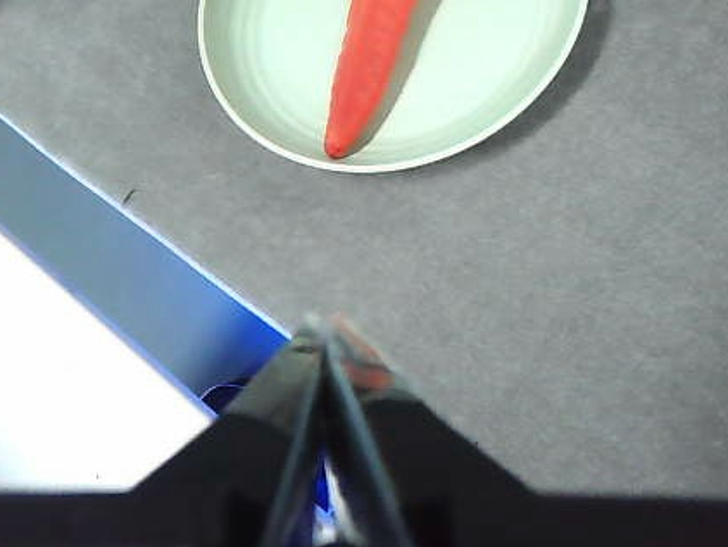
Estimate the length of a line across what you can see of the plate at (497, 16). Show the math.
True size ≈ 19.9 cm
Edges: (200, 1), (587, 1)
Size in pixels = 587 − 200 = 387 px
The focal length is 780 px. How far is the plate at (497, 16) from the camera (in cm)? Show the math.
Depth = focal length × true size ÷ size in pixels = 780 × 19.9 ÷ 387 = 40.1 cm
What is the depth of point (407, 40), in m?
0.411
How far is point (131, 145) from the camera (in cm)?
43.5
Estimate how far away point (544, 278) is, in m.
0.350
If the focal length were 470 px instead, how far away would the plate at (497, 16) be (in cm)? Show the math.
Depth = focal length × true size ÷ size in pixels = 470 × 19.9 ÷ 387 = 24.2 cm
